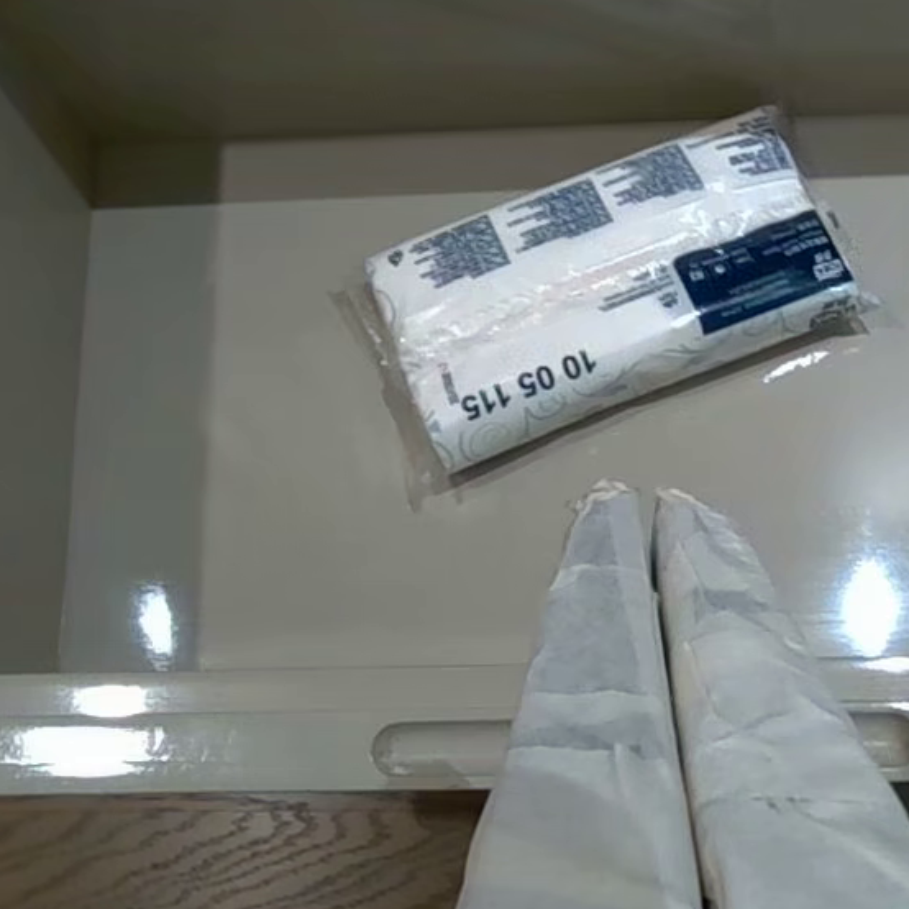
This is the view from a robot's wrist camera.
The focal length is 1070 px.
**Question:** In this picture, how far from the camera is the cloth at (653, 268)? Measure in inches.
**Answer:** 17.3 inches or so.

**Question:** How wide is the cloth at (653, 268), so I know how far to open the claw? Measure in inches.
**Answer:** The cloth at (653, 268): about 3.8 inches.

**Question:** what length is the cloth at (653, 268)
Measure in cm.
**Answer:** I'd guess 18.7 centimetres.

